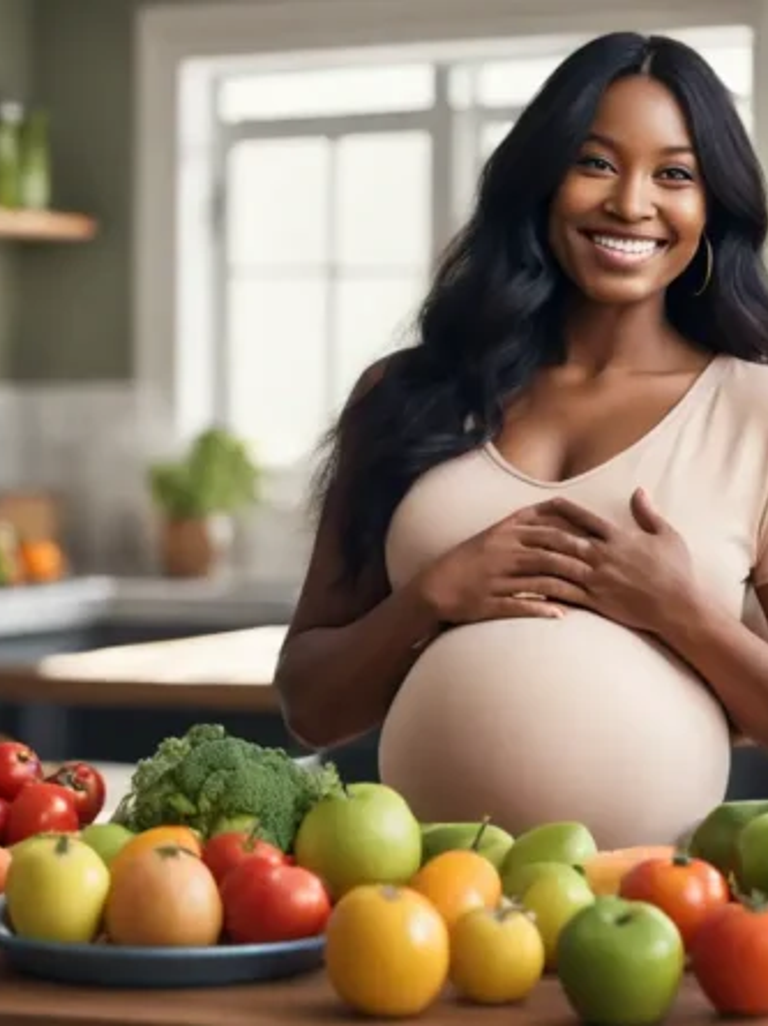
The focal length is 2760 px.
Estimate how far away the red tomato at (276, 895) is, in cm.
190.7
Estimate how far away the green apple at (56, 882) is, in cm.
191.3
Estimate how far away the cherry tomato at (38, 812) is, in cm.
234.0
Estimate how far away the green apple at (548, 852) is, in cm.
203.9
